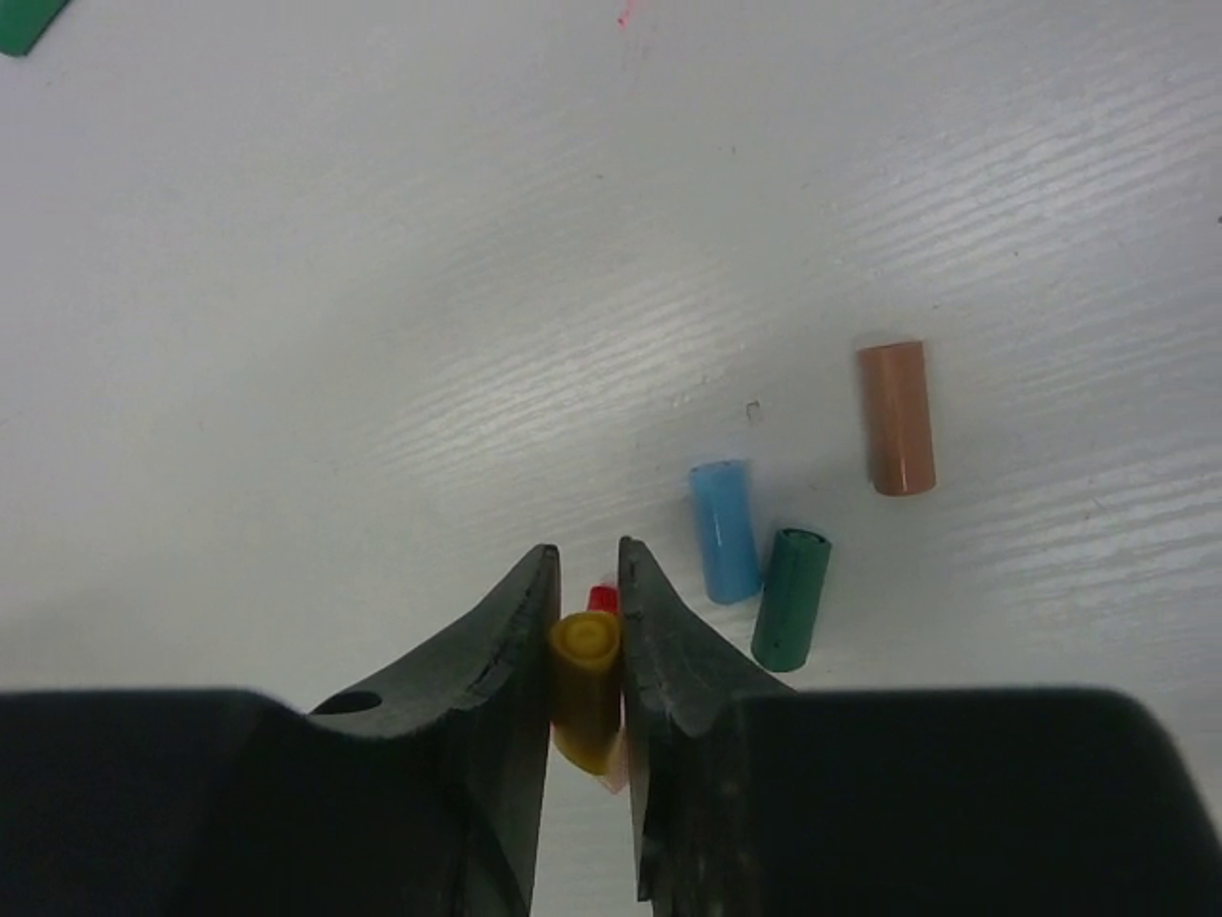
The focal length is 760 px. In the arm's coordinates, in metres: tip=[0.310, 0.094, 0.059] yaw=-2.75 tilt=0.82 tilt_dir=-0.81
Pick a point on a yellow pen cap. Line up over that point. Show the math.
Yellow pen cap: pixel (585, 673)
Going straight down, the gripper lands at: (644, 527)
Gap right in the image ≈ 0.012 m (measured parallel to the ground, though from here the point appears left of the landing spot)
Gap up in the image ≈ -0.009 m
Image right, in the arm's axes = (cos(yaw), sin(yaw)) = (cos(-2.75), sin(-2.75)) = (-0.924, -0.382)
Image up, in the arm's axes = (-sin(yaw), cos(yaw)) = (0.382, -0.924)
Move = gap right * image right + gap up * image up = 0.012 * (-0.924, -0.382) + (-0.009) * (0.382, -0.924) = (-0.015, 0.004) m
Target = tip + move = (0.310, 0.094) + (-0.015, 0.004) = (0.295, 0.098) m
Distance to move = sqrt((-0.015)^2 + 0.004^2) = 0.016 m
Lined up before moving (within 0.02 m)? 0.016 < 0.02, so yes
